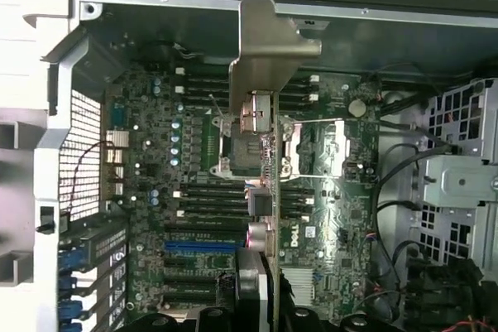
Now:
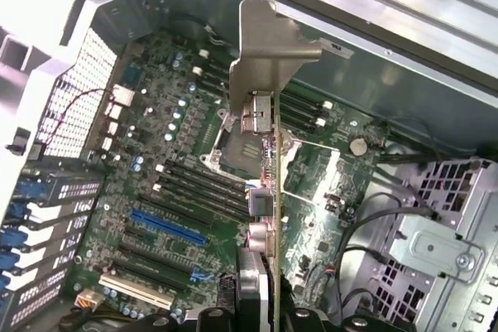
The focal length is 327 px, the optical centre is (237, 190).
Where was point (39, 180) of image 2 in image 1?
[74, 248]
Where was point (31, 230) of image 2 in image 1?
[82, 296]
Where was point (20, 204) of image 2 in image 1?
[65, 277]
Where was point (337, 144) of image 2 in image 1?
[336, 112]
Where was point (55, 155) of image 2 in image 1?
[78, 218]
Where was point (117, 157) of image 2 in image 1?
[133, 198]
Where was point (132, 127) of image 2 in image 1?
[137, 165]
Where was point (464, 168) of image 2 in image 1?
[468, 93]
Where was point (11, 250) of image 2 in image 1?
[72, 321]
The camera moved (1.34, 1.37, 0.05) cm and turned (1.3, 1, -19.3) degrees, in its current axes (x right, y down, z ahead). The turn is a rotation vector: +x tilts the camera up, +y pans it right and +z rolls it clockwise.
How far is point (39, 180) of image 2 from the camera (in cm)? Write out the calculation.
Same point in image 1: (74, 248)
Lens distortion: small
Without the rotation = (74, 248) rotated by (-1.3, -1, 19.3) degrees = (55, 197)
Shift in y = 197 - 180 = 17 px
Pixels from centre = 197 - 190 = 7 px
Depth = (focal length * move down - pixels from centre * move ahead) / shift = (327 * 1.37 - 7 * 0.05) / 17 = (447.99 - 0.35) / 17 = 447.64 / 17 = 26.3 cm
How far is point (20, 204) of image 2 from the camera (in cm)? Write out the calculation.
Same point in image 1: (65, 277)
Lens distortion: small
Without the rotation = (65, 277) rotated by (-1.3, -1, 19.3) degrees = (36, 222)
Shift in y = 222 - 204 = 18 px
Pixels from centre = 222 - 190 = 32 px
Depth = (focal length * move down - pixels from centre * move ahead) / shift = (327 * 1.37 - 32 * 0.05) / 18 = (447.99 - 1.6) / 18 = 446.39 / 18 = 24.8 cm
